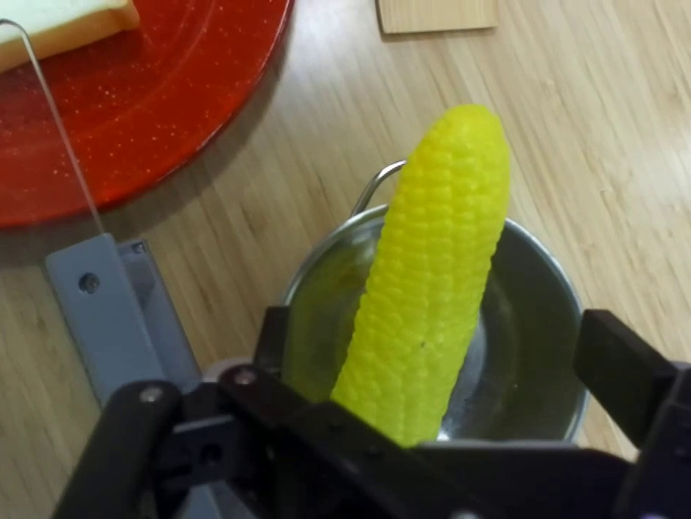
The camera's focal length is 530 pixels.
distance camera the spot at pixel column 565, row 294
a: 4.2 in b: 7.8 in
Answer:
b
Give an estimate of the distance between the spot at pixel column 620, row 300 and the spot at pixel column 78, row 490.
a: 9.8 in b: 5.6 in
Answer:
a
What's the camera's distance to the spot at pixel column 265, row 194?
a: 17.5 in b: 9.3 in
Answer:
b
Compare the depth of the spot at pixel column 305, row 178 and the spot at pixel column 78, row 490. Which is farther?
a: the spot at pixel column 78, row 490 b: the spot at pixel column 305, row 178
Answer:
b
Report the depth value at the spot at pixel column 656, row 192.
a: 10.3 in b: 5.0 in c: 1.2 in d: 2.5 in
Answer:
a
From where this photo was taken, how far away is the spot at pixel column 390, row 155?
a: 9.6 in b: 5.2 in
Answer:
a
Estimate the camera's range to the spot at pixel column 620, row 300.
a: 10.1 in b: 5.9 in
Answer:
a
